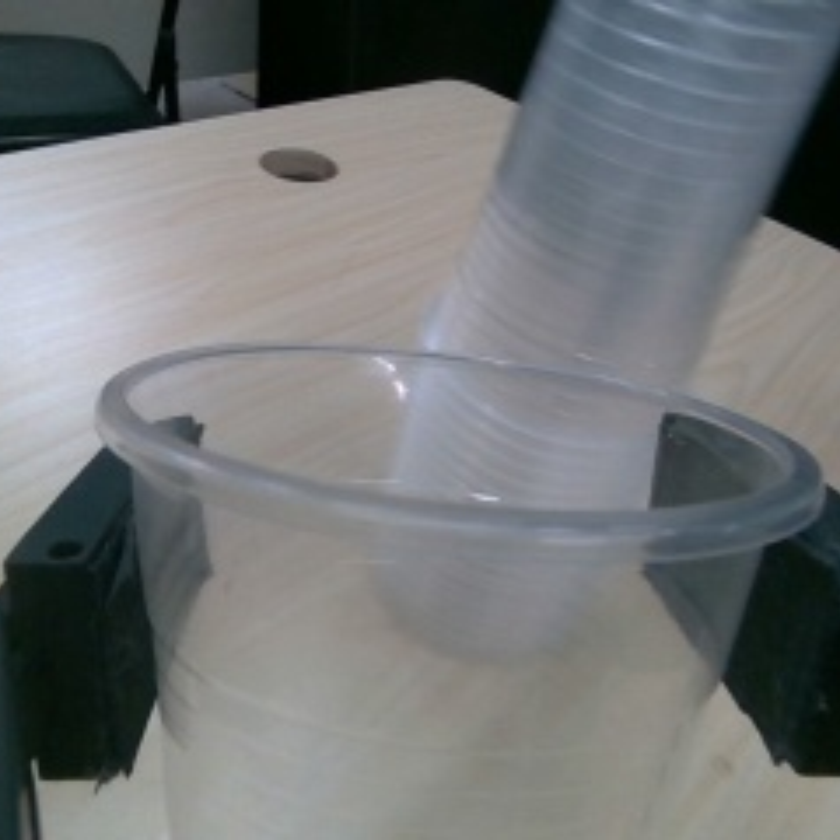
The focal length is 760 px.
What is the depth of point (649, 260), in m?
0.154
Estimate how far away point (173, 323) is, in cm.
33.1
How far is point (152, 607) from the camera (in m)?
0.074
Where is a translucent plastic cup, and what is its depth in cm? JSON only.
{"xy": [351, 568], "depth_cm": 5.9}
